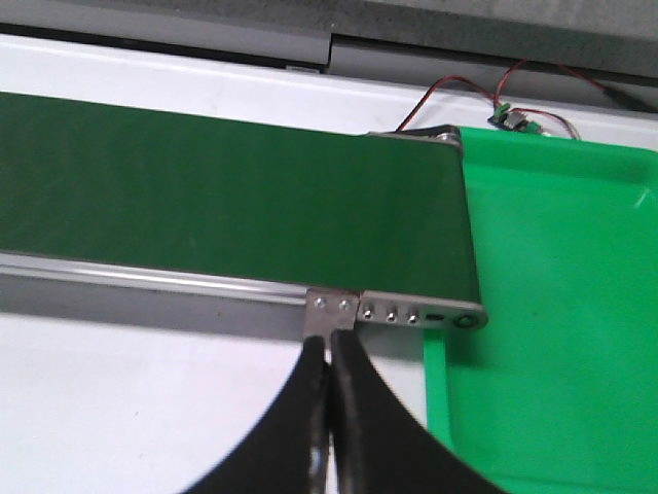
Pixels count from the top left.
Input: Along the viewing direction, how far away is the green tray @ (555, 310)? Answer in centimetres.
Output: Approximately 39 centimetres.
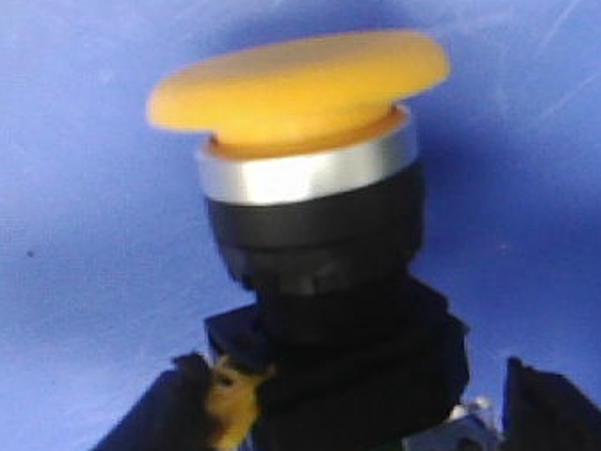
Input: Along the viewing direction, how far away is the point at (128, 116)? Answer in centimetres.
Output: Approximately 15 centimetres.
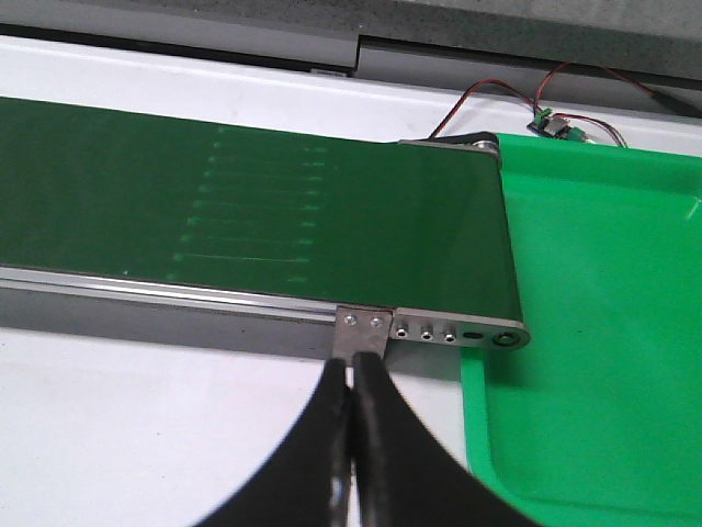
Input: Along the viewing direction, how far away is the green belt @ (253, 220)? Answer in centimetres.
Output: Approximately 34 centimetres.
